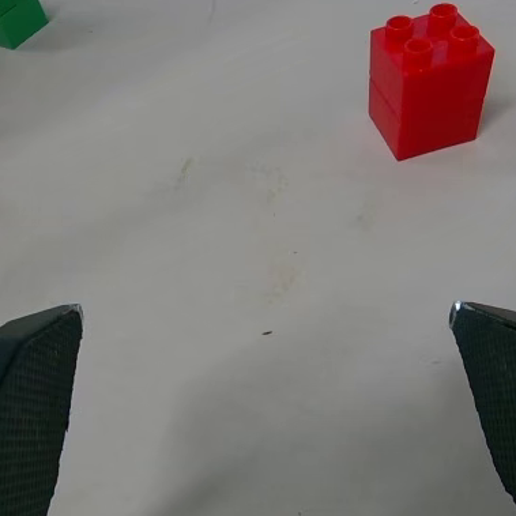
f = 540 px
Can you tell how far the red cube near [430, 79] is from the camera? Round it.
0.17m from the camera.
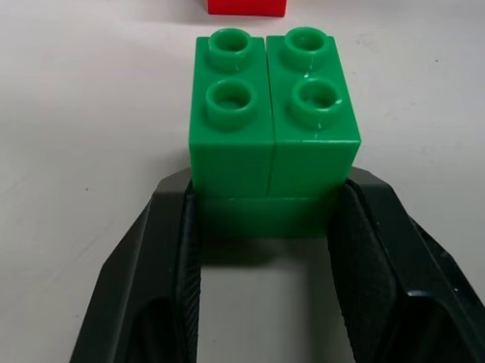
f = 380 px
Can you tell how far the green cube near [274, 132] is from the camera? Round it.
0.07m from the camera.
